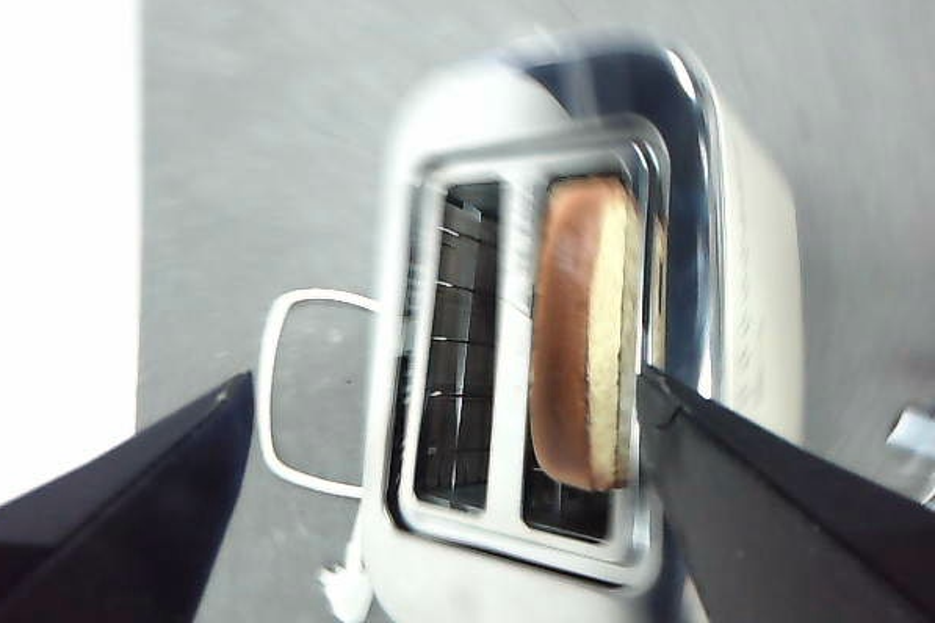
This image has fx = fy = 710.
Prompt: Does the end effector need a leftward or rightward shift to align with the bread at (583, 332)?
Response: right

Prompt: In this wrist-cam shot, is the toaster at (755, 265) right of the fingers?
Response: yes

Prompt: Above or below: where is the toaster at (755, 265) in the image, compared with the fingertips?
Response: above

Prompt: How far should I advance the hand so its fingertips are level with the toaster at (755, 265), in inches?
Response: 6.5 inches

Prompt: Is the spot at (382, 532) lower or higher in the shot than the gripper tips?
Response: lower

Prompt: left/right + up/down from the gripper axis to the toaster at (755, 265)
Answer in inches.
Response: right 5.2 inches / down 1.6 inches

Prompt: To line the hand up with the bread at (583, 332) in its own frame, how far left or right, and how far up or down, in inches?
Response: right 1.8 inches / down 1.5 inches

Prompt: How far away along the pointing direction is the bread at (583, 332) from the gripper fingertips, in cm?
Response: 9.7 centimeters

